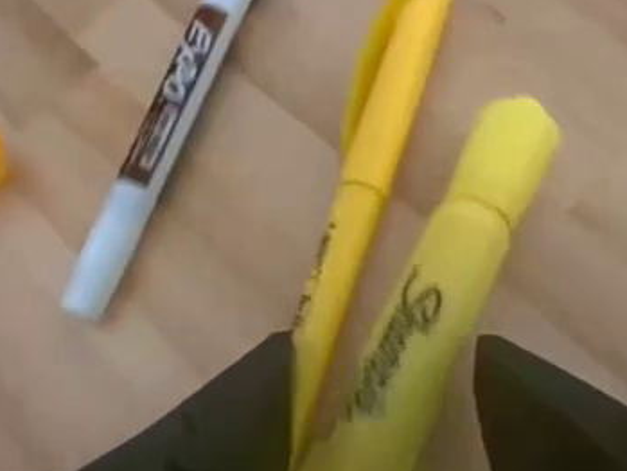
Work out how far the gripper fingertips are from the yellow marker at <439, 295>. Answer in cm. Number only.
1.5
